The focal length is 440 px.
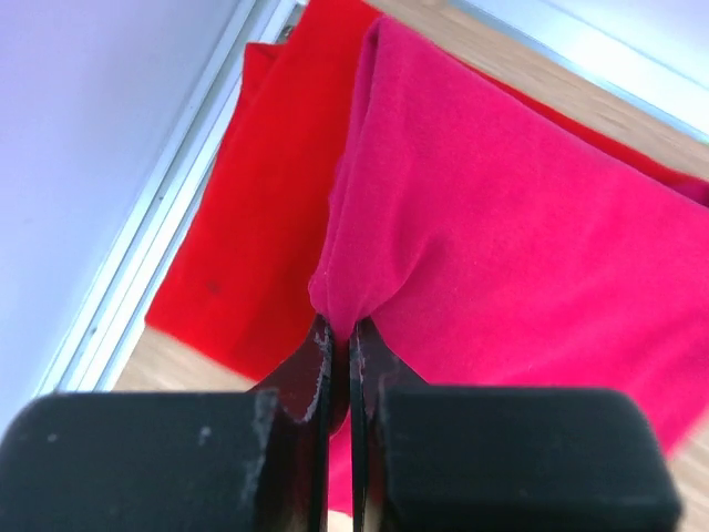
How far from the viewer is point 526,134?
0.18 metres

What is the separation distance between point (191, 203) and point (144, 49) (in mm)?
100

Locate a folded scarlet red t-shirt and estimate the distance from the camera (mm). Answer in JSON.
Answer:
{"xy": [256, 222], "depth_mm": 243}

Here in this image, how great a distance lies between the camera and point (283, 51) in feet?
0.77

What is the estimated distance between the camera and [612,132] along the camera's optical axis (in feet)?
0.78

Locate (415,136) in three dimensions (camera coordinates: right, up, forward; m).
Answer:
(0.023, 0.051, 0.168)

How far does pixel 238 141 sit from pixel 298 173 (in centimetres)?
3.7

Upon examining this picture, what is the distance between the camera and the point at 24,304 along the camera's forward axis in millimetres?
251

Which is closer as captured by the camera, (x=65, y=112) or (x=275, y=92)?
(x=65, y=112)

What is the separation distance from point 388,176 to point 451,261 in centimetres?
5.0

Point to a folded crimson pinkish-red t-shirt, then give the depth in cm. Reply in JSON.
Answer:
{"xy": [521, 212], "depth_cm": 18.7}

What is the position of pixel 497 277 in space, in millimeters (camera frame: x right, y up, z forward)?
(62, -4, 190)

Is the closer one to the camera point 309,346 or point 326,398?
point 326,398

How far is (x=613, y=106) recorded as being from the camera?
237 mm

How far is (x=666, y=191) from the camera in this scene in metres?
0.21

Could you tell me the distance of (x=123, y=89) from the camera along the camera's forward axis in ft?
0.75

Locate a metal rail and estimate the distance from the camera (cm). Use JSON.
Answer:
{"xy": [156, 233], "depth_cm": 30.2}

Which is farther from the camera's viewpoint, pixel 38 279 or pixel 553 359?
pixel 38 279

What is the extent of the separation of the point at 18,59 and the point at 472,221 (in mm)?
186

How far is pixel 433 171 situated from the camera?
172mm
